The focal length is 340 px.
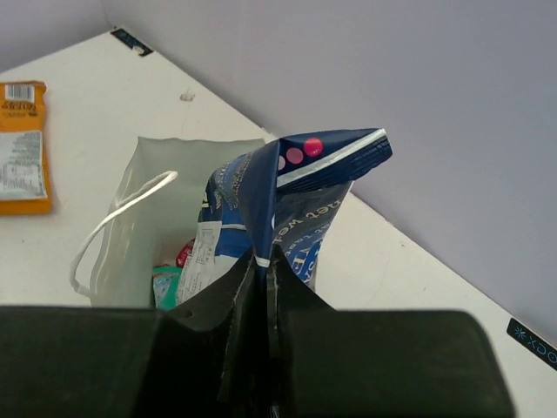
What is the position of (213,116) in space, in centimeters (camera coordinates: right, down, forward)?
(-13.1, -19.7, 68.5)

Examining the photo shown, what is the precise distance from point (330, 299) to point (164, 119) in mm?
649

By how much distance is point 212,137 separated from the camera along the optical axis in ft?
2.147

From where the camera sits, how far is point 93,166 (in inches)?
22.52

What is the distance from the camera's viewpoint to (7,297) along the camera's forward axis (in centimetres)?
44.4

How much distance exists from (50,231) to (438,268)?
2.054 feet

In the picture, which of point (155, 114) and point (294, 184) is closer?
point (294, 184)

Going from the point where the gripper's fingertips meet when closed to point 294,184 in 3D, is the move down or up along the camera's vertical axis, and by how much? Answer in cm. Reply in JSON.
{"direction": "up", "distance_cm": 2.8}

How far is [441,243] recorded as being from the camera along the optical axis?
1.910 feet

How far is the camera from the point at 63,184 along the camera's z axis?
54.5 centimetres

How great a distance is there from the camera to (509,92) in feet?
1.264

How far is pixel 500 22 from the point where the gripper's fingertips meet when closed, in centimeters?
38.2

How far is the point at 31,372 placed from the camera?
0.099ft

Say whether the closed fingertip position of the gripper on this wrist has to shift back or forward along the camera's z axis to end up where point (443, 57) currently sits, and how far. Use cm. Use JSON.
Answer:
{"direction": "forward", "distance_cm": 25.8}

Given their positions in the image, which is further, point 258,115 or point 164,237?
point 258,115

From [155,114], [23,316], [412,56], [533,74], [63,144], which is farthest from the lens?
[155,114]

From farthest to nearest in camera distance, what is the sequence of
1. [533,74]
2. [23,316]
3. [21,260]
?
[21,260], [533,74], [23,316]

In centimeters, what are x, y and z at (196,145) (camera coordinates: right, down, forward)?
(-7.4, -6.1, 30.5)

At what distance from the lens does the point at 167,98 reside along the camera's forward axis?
27.09 inches

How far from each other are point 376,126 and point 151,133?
0.402 meters

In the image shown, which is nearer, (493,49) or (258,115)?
(493,49)

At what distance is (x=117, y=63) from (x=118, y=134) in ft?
0.684

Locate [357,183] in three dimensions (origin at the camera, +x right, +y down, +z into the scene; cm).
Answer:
(14.5, -5.7, 63.1)

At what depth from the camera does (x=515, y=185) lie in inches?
17.45

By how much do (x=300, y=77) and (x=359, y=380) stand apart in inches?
23.10

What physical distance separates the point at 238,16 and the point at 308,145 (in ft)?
1.792

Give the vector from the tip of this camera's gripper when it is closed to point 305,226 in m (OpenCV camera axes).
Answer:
(0.018, -0.011, 0.002)
